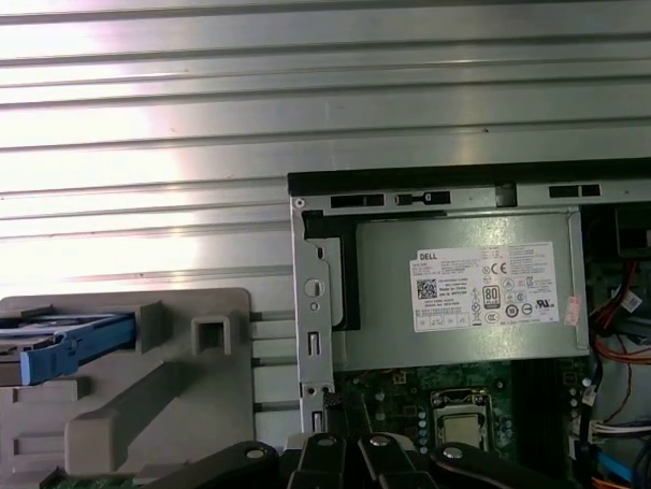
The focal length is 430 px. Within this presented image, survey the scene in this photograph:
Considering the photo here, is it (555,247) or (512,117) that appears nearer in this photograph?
(555,247)

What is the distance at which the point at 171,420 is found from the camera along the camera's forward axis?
0.36 m

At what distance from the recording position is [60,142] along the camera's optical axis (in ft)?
1.22

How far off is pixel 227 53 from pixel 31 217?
0.23 m

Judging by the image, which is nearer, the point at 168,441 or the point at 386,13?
the point at 168,441

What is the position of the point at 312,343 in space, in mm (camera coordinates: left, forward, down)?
(6, 204, 47)

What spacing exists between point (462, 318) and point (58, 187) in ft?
1.17

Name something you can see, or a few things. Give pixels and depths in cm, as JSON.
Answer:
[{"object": "disk", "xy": [49, 341], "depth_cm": 23.1}]

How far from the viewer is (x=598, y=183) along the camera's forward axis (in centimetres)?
21.7

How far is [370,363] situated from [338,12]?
321 mm

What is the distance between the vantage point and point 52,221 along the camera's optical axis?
14.60 inches

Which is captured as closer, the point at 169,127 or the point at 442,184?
the point at 442,184

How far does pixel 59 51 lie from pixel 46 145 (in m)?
0.09

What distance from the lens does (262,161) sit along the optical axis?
380 mm

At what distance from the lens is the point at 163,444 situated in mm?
360

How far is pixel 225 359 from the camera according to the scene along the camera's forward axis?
1.203ft

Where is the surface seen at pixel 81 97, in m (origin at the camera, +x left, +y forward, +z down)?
(0.220, 0.375, -0.132)

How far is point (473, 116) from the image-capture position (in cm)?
38.9
